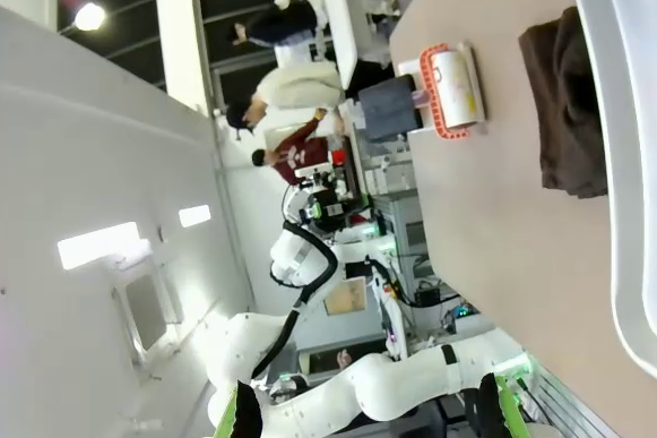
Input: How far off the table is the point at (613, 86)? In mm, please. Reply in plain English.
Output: It's 16 mm up.
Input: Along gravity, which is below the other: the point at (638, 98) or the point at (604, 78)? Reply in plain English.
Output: The point at (638, 98) is lower.
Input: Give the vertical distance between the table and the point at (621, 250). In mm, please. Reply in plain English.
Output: Its height is 25 mm.
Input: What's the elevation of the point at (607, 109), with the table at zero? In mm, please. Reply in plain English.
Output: Its height is 24 mm.
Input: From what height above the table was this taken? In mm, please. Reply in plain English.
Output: The camera is at 239 mm.
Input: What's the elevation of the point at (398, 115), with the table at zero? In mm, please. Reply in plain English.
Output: Its height is 108 mm.
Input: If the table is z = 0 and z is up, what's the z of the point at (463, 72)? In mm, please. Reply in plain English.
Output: It's 24 mm up.
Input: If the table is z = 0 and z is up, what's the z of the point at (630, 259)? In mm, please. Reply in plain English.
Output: It's 18 mm up.
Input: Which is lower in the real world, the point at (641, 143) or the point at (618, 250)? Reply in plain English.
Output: The point at (641, 143) is lower.
